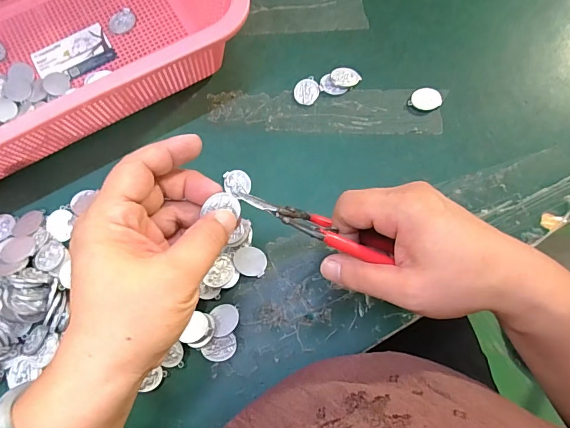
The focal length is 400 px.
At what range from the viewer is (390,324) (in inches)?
11.54

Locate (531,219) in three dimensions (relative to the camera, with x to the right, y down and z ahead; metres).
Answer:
(0.192, 0.005, 0.312)

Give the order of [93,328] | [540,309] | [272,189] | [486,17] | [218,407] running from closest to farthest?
[93,328] < [540,309] < [218,407] < [272,189] < [486,17]

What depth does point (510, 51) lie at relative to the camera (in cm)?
35.7

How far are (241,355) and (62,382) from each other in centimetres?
12.9

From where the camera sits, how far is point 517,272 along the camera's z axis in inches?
8.23

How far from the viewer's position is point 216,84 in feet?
1.169

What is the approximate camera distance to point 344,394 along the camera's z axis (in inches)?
8.52

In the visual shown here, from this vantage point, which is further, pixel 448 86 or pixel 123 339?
pixel 448 86

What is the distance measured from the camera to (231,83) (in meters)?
0.356

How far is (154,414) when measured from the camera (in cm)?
27.8

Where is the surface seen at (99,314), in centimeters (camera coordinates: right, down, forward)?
(-8.3, 4.5, 17.9)

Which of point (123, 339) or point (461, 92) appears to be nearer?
point (123, 339)

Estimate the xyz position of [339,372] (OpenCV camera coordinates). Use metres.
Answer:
(0.035, 0.102, 0.257)

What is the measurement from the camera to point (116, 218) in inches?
7.54

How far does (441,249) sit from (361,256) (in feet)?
0.141

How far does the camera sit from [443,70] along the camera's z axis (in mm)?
352

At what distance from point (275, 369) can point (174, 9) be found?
0.329 meters

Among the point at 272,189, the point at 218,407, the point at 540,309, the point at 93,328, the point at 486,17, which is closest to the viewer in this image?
the point at 93,328

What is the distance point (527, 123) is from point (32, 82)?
16.89 inches

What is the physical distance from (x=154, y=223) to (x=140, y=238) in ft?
0.102

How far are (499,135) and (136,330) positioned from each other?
1.027 ft

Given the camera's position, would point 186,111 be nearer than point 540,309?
No
